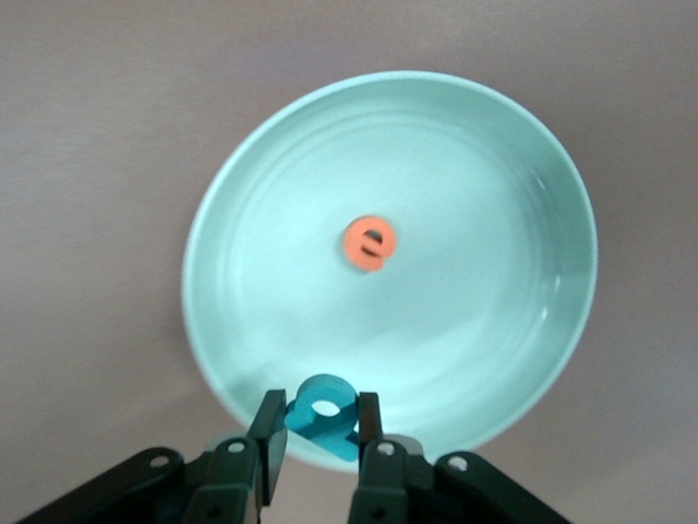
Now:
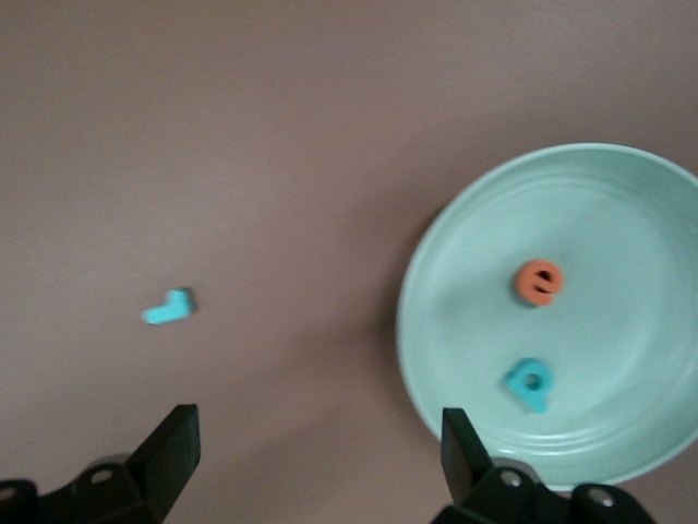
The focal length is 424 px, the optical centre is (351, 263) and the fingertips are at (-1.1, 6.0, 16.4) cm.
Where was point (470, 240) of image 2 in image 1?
[273, 205]
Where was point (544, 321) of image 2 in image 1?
[379, 289]
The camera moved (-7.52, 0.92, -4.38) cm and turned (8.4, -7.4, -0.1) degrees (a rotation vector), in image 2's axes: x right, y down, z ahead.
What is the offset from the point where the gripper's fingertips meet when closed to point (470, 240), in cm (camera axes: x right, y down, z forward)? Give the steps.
Match in image 1: (273, 205)
Lens distortion: small
Corrected for the turn = (273, 205) rotated by (-8.4, 7.4, 0.1) degrees = (329, 268)
Disparity in x = 329 - 470 = -141 px
Pixels from centre = 329 - 351 = -22 px
Depth = (focal length * move right - pixels from centre * move ahead) / disparity = (424 * (-7.52) - (-22) * (-4.38)) / (-141) = (-3188.48 - 96.36) / (-141) = -3284.84 / (-141) = 23.3 cm
Right of the camera = (x - centre x) * depth / focal length = (470 - 351) * 23.3 / 424 = 6.5 cm
Down from the camera = (y - centre y) * depth / focal length = (240 - 263) * 23.3 / 424 = -1.3 cm
From the fingertips = (right, down, depth) - fingertips = (6.5, -1.3, 23.3) - (-1.1, 6.0, 16.4) = (7.6, -7.3, 6.9) cm
Between the fingers? no
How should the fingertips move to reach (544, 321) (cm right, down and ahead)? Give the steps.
Match in image 1: (379, 289)
Lens distortion: small
Corrected for the turn = (379, 289) rotated by (-8.4, 7.4, 0.1) degrees = (436, 354)
Disparity in x = 436 - 544 = -108 px
Pixels from centre = 436 - 351 = 85 px
Depth = (focal length * move right - pixels from centre * move ahead) / disparity = (424 * (-7.52) - 85 * (-4.38)) / (-108) = (-3188.48 - (-372.3)) / (-108) = -2816.18 / (-108) = 26.1 cm
Right of the camera = (x - centre x) * depth / focal length = (544 - 351) * 26.1 / 424 = 11.9 cm
Down from the camera = (y - centre y) * depth / focal length = (321 - 263) * 26.1 / 424 = 3.6 cm
From the fingertips = (right, down, depth) - fingertips = (11.9, 3.6, 26.1) - (-1.1, 6.0, 16.4) = (13.0, -2.4, 9.7) cm
Between the fingers? no
